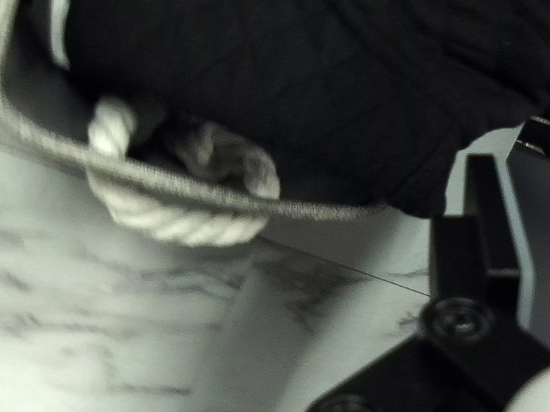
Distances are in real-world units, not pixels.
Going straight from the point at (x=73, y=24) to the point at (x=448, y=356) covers 23 cm.
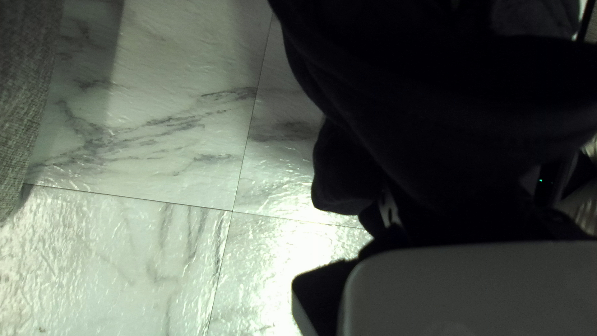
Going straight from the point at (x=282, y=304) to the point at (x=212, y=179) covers 12 cm.
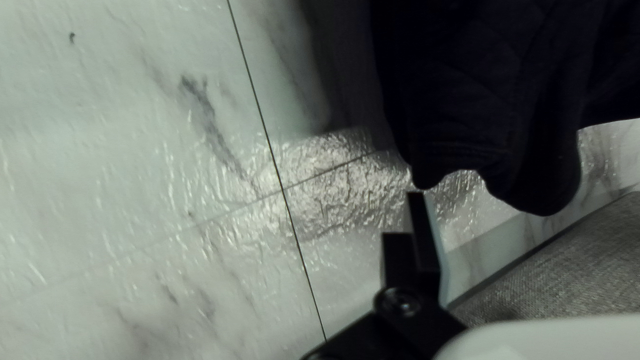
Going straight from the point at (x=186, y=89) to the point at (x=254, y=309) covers 12 cm.
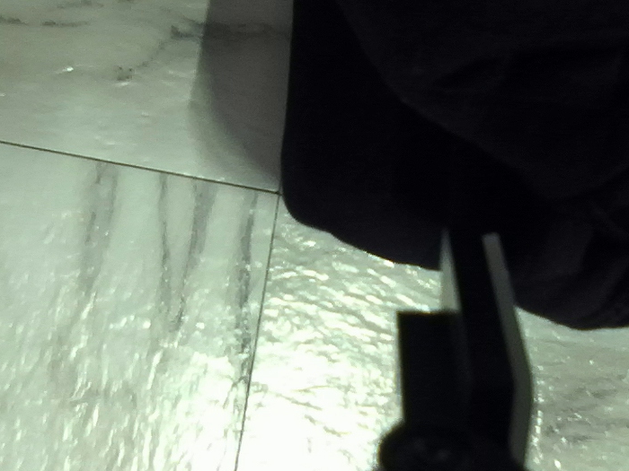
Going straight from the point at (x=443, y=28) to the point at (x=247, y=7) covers 8 cm.
